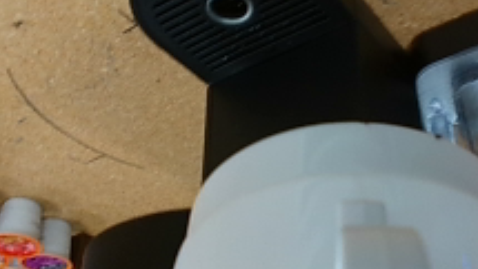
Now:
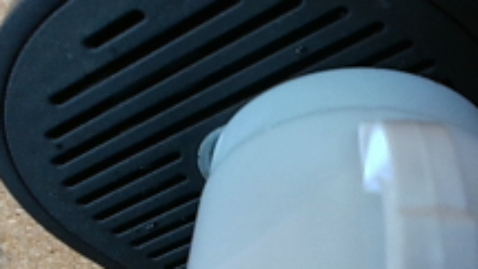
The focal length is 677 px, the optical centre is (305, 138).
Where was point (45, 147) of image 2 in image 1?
[151, 1]
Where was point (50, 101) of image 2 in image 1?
out of view
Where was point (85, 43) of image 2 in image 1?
out of view
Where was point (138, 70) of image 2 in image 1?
out of view
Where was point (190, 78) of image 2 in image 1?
out of view
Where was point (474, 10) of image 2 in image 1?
out of view
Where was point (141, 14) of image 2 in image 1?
out of view
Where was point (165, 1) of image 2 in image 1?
out of view
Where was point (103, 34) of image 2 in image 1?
out of view
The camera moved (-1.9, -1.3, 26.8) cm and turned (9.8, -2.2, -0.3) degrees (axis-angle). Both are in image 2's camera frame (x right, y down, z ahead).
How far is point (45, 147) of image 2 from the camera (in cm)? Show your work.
Match in image 1: (151, 1)
Lens distortion: small
Without the rotation = (151, 1) rotated by (-9.8, 2.2, 0.3) degrees = (181, 119)
Parallax in x = 181 − 45 = 136 px
Pixels from centre = 181 − 305 = -124 px
Depth = (focal length × move right − pixels from centre × move ahead) ÷ parallax = (677 × (-1.9) − (-124) × 26.8) ÷ 136 = (-1286.3 − (-3323.2)) ÷ 136 = 2036.9 ÷ 136 = 15.0 cm
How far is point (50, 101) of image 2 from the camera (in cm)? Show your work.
Match in image 1: out of view, so can't triangulate
Depth ≈ 13.6 cm
